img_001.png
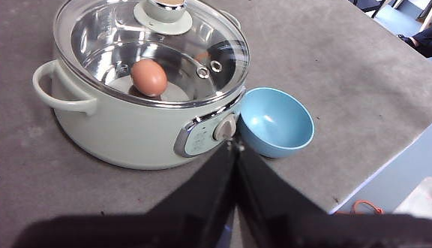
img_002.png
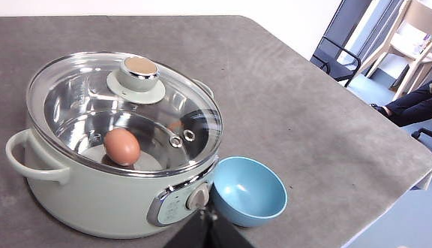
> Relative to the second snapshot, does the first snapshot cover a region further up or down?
down
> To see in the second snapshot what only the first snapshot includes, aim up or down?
down
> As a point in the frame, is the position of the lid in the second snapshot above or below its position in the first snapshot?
below
